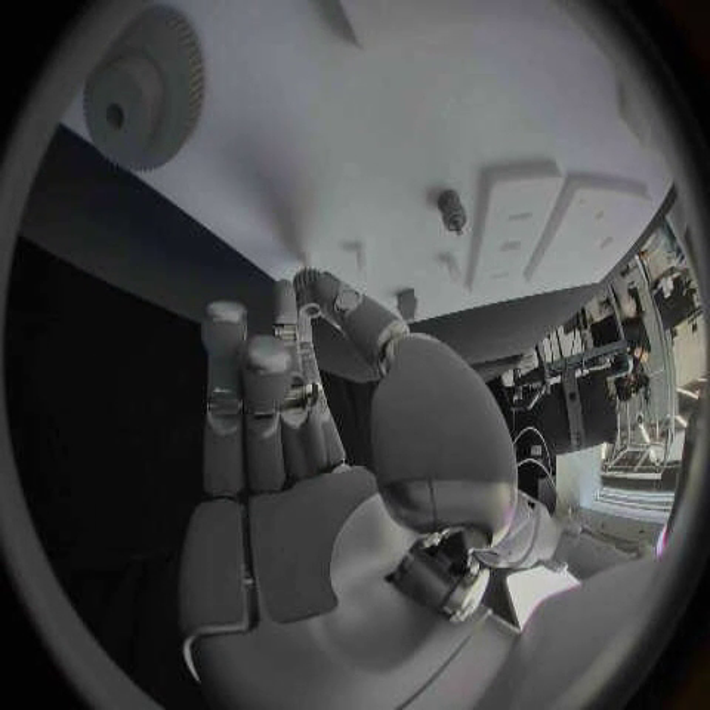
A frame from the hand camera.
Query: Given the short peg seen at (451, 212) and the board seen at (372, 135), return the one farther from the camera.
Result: short peg
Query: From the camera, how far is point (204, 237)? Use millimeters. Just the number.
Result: 106
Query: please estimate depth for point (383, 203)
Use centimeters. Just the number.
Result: 10.2
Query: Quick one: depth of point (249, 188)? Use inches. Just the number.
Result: 3.3
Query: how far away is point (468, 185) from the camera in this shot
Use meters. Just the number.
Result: 0.086
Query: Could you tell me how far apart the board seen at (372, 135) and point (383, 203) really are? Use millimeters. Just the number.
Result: 36
